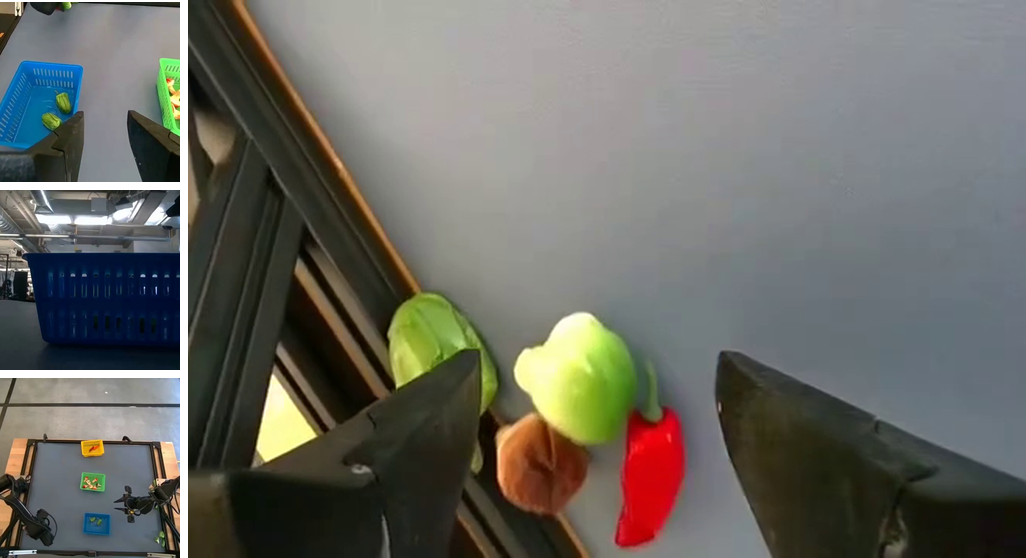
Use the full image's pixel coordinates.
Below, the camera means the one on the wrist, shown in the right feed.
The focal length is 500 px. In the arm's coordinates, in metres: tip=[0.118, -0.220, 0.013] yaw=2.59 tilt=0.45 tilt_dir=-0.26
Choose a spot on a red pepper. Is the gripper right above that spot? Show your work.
Red pepper: at (651, 479)
Where the gripper would land: (633, 294)
Offset right in the image ≈ 0.014 m
Offset up in the image ≈ -0.055 m
Image right, in the arm's axes = (cos(yaw), sin(yaw)) = (cos(2.59), sin(2.59)) = (-0.852, 0.524)
Image up, in the arm's axes = (-sin(yaw), cos(yaw)) = (-0.524, -0.852)
Move = offset right × image right + offset up × image up = 0.014 × (-0.852, 0.524) + (-0.055) × (-0.524, -0.852) = (0.017, 0.054) m
New position = tip + move = (0.118, -0.220) + (0.017, 0.054) = (0.135, -0.166) m
Length of the move = √(0.017² + 0.054²) = 0.057 m
Lined up (within 0.02 m)? 0.057 ≥ 0.02, so no
